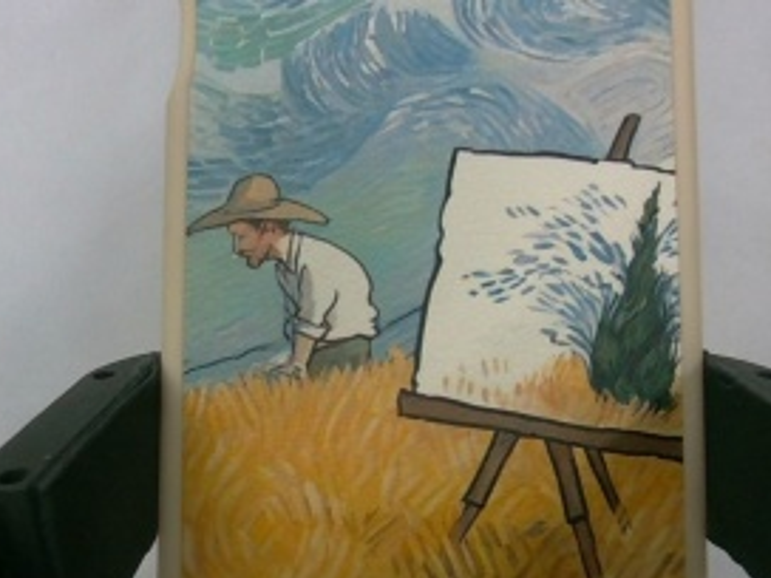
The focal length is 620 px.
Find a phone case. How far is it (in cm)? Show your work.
Pixel: (435, 417)
Edges: (168, 338), (698, 338)
Apparent size = 698 - 168 = 530 px
Real size ≈ 7.2 cm
Distance = focal length * real size / apparent size = 620 * 7.2 / 530 = 8.4 cm
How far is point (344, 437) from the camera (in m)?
0.08
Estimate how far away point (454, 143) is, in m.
0.08
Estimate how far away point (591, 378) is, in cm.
8.2
